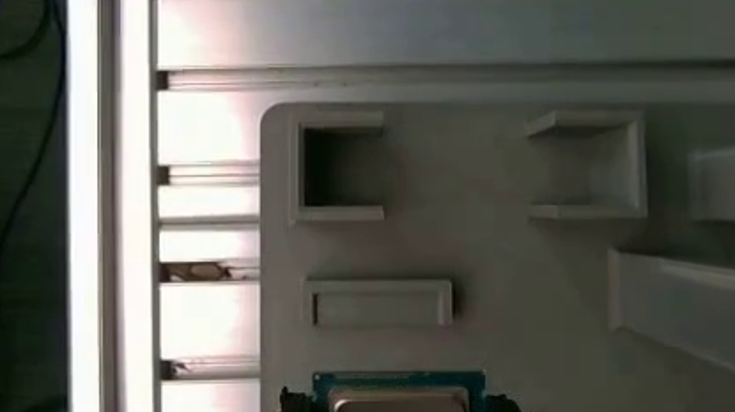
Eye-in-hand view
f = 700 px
How long is the rectangular block at [335, 303] physically? Roughly is fine. I'd put the rectangular block at [335, 303] at 0.06 meters.
How far away does the rectangular block at [335, 303] sit from the point where this was shot? Roughly is fine. Depth: 0.27 meters.
Before I do anything, I need to know how wide the rectangular block at [335, 303] is. Roughly is fine. I'd put it at 0.02 meters.
